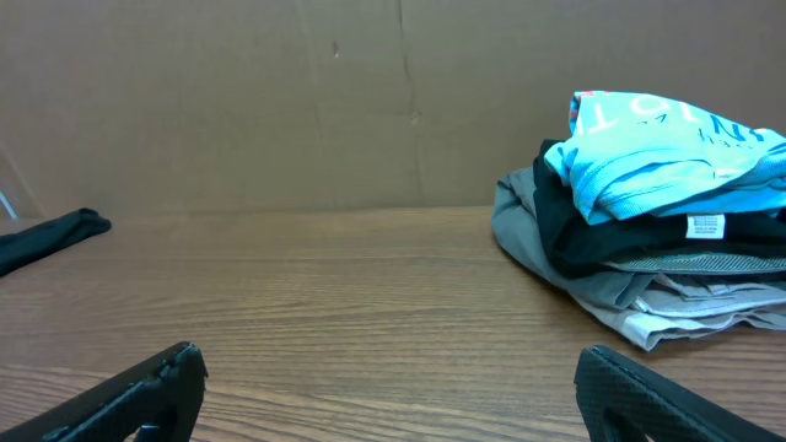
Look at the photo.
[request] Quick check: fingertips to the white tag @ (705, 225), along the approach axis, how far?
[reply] 20.0 centimetres
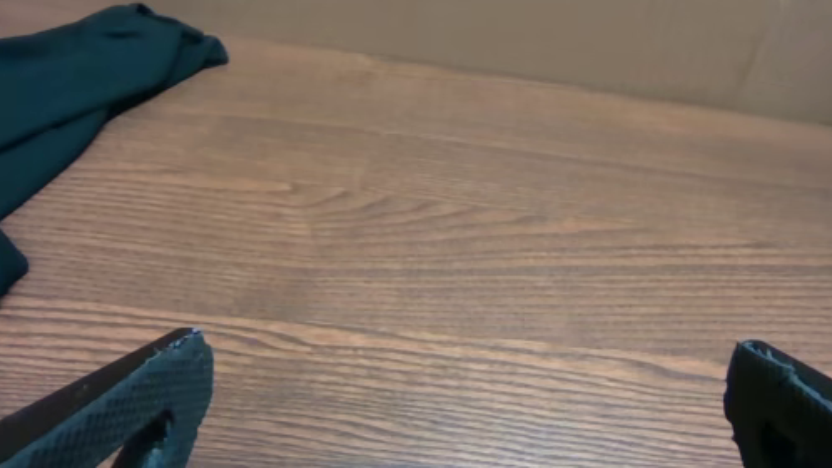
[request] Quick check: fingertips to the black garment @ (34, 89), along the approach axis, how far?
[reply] 29.5 centimetres
